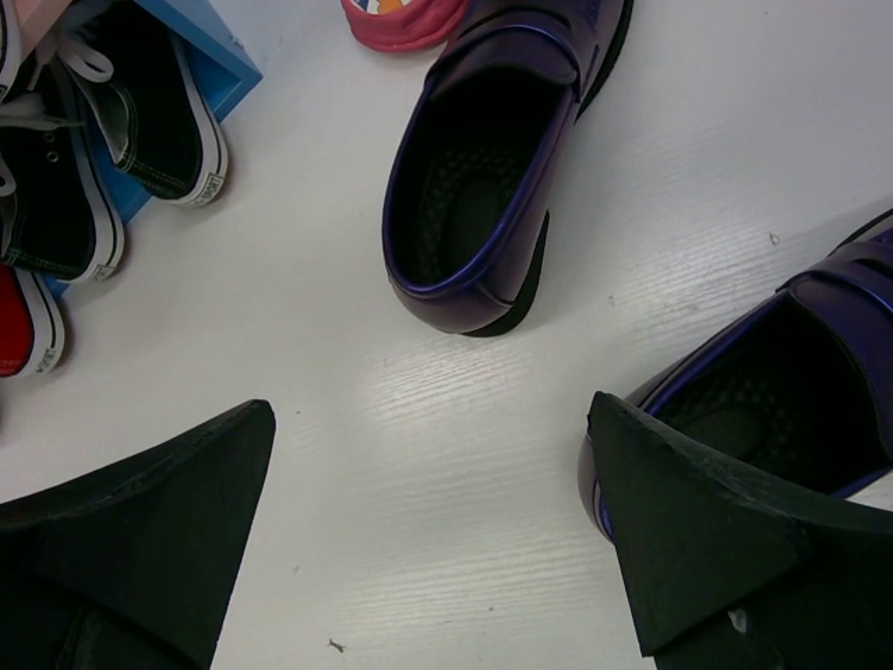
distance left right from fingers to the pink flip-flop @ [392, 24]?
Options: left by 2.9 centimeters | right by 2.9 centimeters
left by 2.9 centimeters
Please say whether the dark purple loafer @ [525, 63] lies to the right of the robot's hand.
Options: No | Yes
Yes
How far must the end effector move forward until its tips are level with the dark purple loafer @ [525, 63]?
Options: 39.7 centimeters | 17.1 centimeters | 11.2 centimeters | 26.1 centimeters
17.1 centimeters
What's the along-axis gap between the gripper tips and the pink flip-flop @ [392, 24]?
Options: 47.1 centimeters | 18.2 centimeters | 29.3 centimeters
29.3 centimeters
